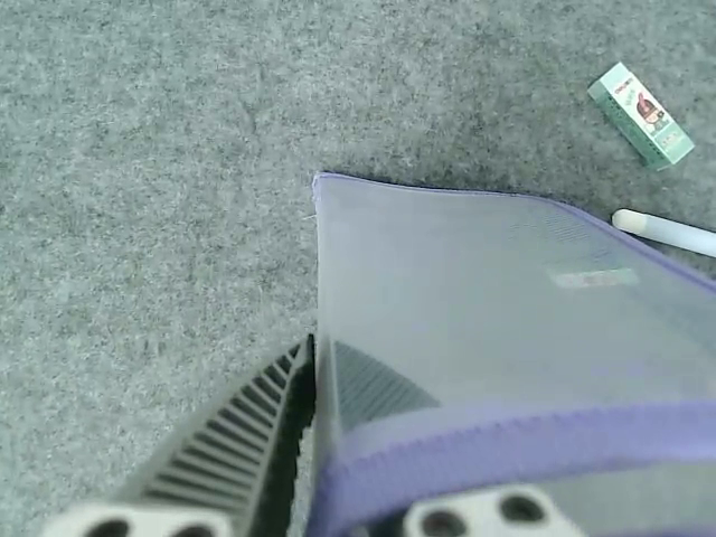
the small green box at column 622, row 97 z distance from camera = 0.262 meters
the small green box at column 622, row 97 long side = 0.058 meters
